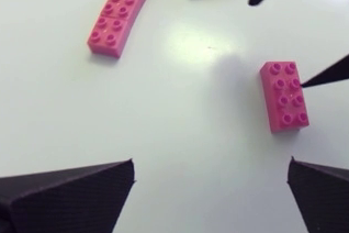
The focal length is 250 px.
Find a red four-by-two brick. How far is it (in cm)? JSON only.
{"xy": [283, 96], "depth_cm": 21.1}
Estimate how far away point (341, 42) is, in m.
0.27
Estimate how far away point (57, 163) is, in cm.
18.9
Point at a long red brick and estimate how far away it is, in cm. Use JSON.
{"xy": [120, 13], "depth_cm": 21.4}
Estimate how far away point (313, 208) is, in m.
0.09
